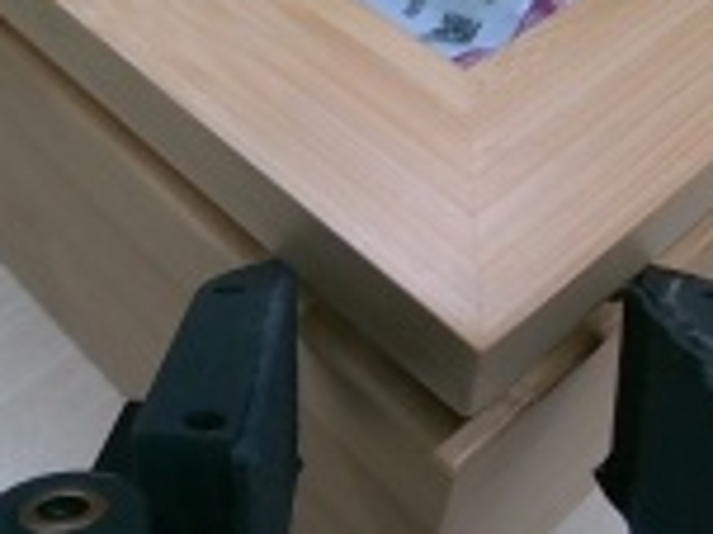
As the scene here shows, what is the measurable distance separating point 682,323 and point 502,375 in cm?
1.6

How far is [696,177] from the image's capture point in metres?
0.092

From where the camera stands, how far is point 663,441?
3.40 inches

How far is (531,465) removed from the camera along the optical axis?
11.2 cm

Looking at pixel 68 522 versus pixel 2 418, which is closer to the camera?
pixel 68 522

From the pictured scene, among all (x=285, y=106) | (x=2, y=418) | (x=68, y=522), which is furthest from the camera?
(x=2, y=418)

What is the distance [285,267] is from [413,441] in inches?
0.78

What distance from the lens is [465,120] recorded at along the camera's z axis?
0.094 meters

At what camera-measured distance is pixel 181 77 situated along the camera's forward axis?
96 millimetres

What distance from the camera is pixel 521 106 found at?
0.095 meters

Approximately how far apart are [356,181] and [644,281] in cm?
2.8

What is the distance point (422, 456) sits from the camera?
0.092m

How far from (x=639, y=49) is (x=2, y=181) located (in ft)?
0.365

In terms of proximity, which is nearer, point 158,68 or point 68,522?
point 68,522

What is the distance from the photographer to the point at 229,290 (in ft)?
0.303

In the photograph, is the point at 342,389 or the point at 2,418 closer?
the point at 342,389

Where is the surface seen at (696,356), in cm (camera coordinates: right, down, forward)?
(2.7, 0.7, 8.0)

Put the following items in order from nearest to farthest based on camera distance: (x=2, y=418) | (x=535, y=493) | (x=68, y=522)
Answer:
1. (x=68, y=522)
2. (x=535, y=493)
3. (x=2, y=418)

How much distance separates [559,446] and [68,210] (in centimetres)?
7.8

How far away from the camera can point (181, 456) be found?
0.236 feet

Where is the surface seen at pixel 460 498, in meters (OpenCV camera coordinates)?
(0.010, 0.022, 0.095)

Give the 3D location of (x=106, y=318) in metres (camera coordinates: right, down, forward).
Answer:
(-0.040, 0.009, 0.167)
